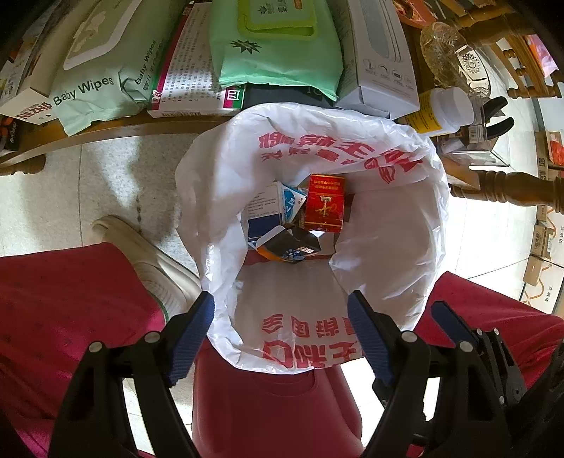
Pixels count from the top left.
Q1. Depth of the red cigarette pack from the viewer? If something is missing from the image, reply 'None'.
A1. 313 millimetres

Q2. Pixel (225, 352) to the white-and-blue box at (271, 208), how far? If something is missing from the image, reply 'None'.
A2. 210 millimetres

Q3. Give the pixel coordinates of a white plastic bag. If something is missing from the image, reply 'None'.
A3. (388, 229)

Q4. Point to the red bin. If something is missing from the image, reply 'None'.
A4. (275, 405)

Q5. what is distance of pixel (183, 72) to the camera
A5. 133 millimetres

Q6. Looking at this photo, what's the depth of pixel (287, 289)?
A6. 286 millimetres

